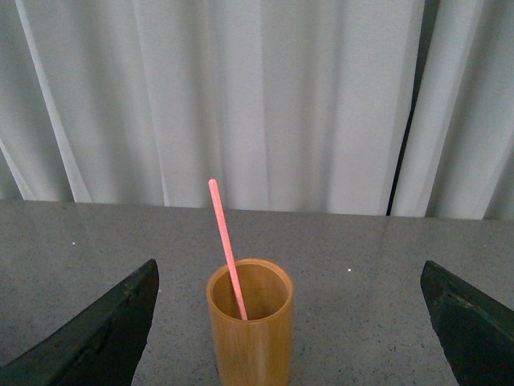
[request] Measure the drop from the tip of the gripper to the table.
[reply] I'd estimate 27.4 cm.
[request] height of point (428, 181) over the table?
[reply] It's 7.5 cm up.
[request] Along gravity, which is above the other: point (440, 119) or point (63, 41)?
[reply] It's point (63, 41).
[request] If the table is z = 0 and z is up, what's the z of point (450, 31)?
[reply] Its height is 32.0 cm.
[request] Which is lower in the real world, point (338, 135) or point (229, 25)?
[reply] Point (338, 135) is lower.
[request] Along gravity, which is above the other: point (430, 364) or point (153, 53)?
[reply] Point (153, 53) is higher.
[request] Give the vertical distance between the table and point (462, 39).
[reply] It's 30.9 cm up.
